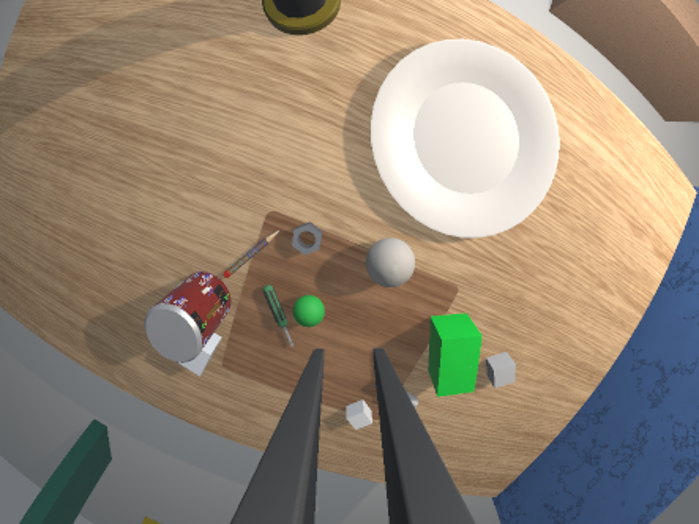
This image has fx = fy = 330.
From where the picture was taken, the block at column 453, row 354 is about 37 cm away.
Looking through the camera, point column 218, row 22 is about 31 cm away.
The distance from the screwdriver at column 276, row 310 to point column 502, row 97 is 39 cm.
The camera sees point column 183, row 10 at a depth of 30 cm.
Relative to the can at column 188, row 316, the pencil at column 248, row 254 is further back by 8 cm.
